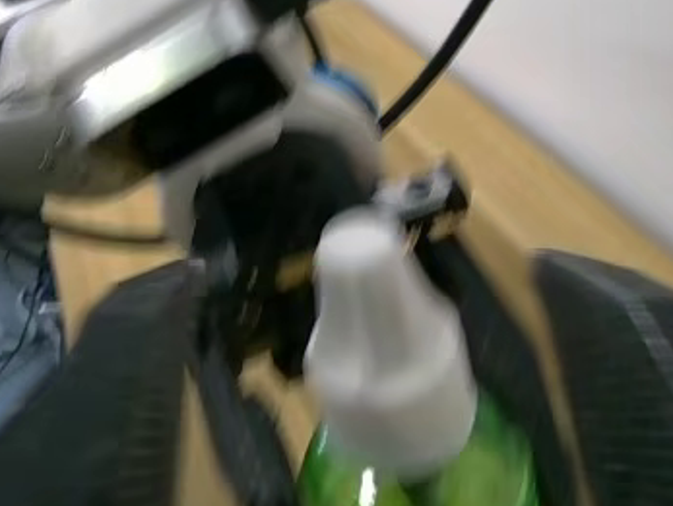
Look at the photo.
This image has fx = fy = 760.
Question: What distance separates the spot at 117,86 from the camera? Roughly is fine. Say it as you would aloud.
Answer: thirteen centimetres

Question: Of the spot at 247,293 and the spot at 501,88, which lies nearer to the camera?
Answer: the spot at 247,293

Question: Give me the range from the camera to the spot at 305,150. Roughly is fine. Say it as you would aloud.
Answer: nineteen centimetres

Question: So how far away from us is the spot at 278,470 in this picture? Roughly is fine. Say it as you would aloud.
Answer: fourteen centimetres

